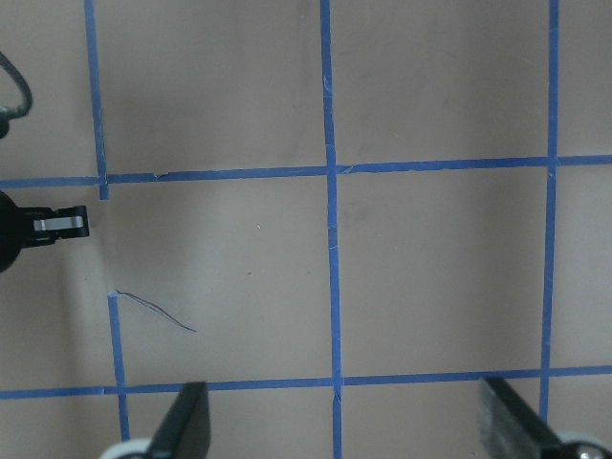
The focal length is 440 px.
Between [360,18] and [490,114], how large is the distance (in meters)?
0.169

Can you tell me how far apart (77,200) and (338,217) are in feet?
0.927

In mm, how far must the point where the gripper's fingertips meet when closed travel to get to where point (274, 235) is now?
334

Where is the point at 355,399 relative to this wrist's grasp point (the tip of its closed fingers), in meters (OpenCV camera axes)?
(0.043, 0.138, 0.351)

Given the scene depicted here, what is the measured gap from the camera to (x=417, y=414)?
51.4 cm

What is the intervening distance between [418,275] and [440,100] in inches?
7.46

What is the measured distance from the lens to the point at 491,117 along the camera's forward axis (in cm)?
47.2

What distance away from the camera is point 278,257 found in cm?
49.0

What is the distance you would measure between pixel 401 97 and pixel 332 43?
9.1 centimetres

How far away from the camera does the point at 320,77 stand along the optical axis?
0.465 meters

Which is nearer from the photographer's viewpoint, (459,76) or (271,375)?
(459,76)

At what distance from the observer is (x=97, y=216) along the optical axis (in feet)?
1.582

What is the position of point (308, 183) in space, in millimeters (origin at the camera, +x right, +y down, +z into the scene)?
(0, -50, 479)

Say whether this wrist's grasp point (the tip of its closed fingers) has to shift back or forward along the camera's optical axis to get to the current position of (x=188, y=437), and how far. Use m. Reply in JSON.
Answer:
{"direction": "back", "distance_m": 0.039}

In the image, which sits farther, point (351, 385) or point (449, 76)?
point (351, 385)

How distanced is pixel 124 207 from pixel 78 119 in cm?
10.3

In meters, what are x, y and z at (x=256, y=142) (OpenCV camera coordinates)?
(-0.054, -0.093, 0.473)

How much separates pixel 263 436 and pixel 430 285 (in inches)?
10.25

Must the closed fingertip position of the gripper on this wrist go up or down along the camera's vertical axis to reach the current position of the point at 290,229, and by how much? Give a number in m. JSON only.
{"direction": "up", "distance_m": 0.057}

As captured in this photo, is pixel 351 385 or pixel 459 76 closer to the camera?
pixel 459 76

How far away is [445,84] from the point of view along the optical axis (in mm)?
467

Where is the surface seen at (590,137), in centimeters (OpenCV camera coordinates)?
(30.3, -9.9, 47.5)

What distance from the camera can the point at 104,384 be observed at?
1.663 ft

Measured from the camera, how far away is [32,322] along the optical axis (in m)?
0.497

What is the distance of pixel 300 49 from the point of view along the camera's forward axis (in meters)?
0.462
